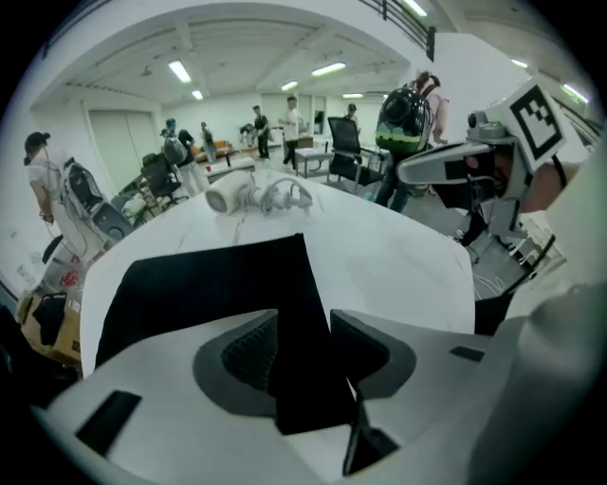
(1) Give me the range from the camera to the bag at (209, 283). I need it in feet. Digits only.
Solution: 0.6
